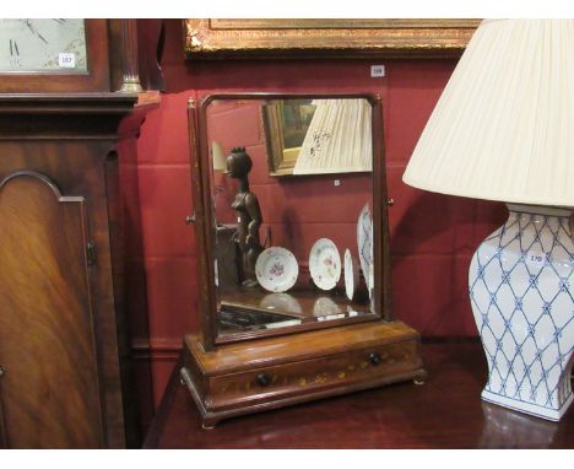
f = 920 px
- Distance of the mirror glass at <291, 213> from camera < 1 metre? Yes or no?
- No.
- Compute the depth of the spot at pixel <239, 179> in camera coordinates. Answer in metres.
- 1.734 metres.
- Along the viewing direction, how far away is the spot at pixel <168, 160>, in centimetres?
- 201.9 centimetres.
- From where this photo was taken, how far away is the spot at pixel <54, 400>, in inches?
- 67.2 inches.
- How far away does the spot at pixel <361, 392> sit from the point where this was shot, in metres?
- 1.780 metres.
